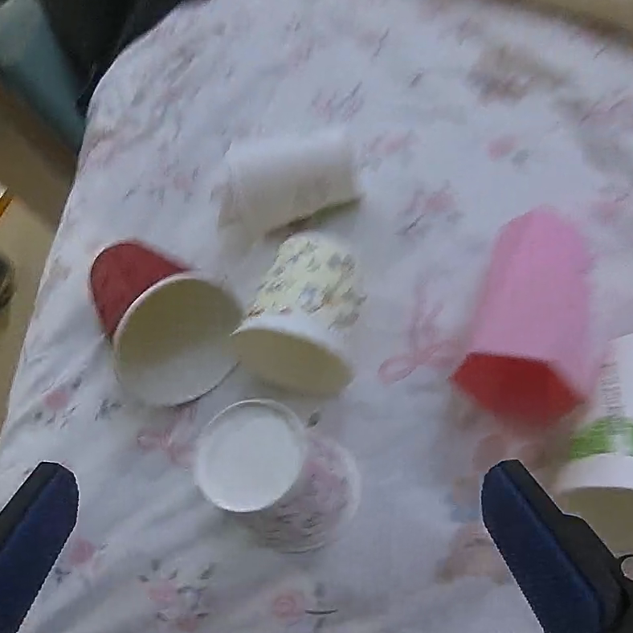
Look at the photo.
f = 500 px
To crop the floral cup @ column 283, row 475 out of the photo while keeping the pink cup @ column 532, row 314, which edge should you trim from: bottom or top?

bottom

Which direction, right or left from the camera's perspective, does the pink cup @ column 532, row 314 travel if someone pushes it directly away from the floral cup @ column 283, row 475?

right

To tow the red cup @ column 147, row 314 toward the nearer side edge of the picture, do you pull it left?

yes

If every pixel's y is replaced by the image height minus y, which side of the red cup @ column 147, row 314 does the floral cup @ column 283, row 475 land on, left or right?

right

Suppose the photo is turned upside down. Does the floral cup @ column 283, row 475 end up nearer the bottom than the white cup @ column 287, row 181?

no

